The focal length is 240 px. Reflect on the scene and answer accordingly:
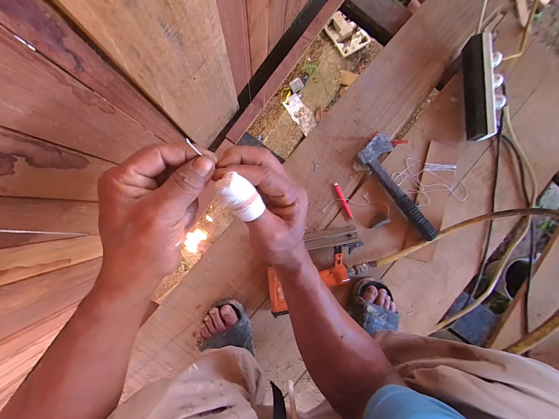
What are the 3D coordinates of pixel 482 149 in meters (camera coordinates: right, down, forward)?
(0.535, -0.158, 0.635)

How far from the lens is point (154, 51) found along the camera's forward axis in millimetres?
260

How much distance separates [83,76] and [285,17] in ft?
1.574

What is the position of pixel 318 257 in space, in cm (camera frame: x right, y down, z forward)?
(9.7, 12.0, 60.3)

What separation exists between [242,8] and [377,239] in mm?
551

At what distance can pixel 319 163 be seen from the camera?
0.599m

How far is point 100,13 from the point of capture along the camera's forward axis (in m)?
0.191

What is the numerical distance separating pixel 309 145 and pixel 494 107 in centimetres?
44.0

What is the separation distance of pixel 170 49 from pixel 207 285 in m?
0.487

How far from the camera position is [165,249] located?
0.194 metres

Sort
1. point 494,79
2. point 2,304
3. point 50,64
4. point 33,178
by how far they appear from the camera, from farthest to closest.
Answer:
point 494,79
point 2,304
point 33,178
point 50,64

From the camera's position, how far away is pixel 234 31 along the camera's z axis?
0.394 m

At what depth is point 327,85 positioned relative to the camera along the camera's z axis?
1.498 meters

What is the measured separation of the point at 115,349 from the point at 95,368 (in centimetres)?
1.7

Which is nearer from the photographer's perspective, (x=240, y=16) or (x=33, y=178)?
(x=33, y=178)

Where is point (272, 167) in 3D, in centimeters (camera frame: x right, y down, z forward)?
(-0.7, -4.2, 24.4)

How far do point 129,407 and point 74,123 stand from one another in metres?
0.286

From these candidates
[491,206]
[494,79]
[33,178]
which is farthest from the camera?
[491,206]

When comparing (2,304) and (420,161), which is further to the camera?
(420,161)

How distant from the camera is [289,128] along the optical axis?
1.461 meters

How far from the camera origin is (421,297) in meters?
0.633

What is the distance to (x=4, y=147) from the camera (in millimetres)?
207
